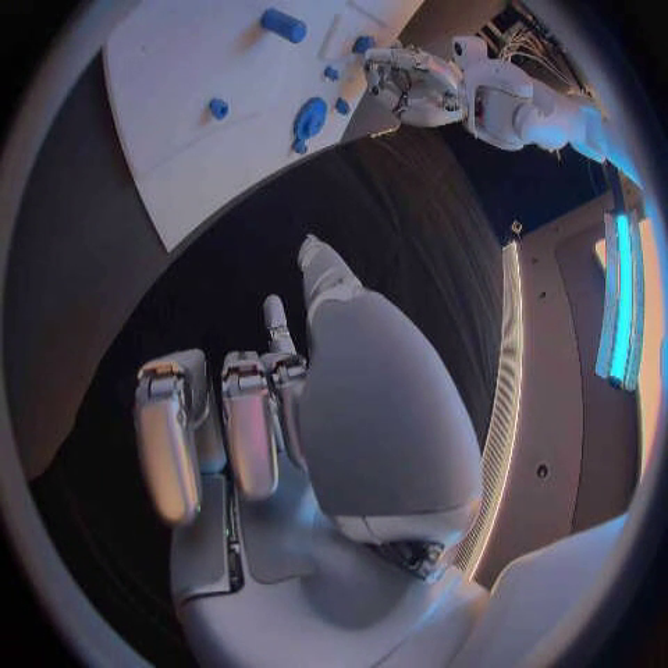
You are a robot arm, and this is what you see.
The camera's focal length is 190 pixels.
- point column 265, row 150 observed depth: 20.4 centimeters
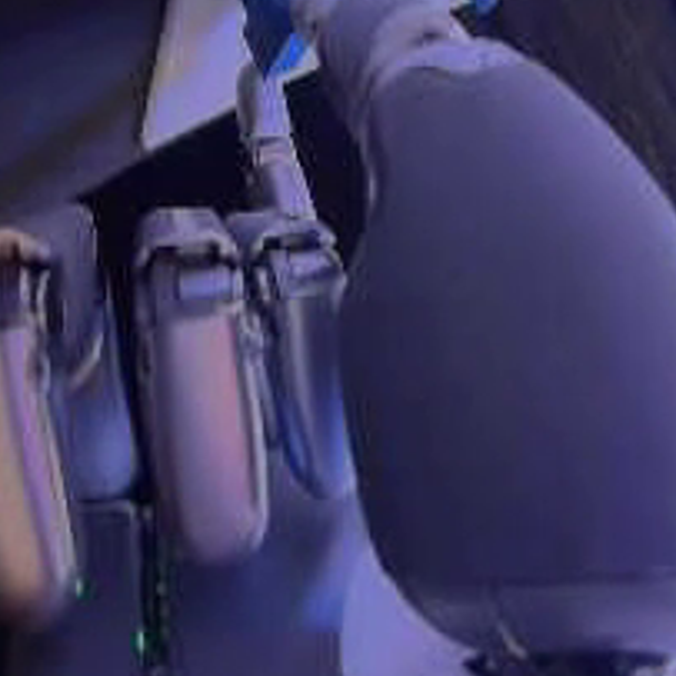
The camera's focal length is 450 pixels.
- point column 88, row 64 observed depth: 11.5 centimeters
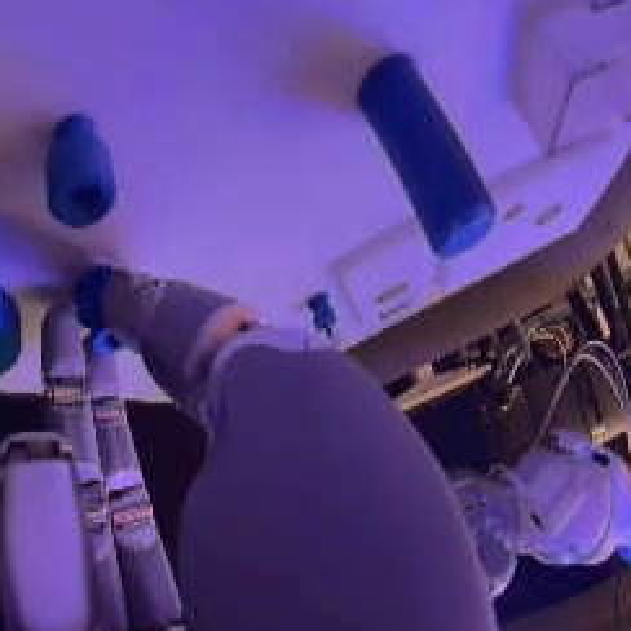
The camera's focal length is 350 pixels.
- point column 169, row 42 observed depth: 5.6 centimeters
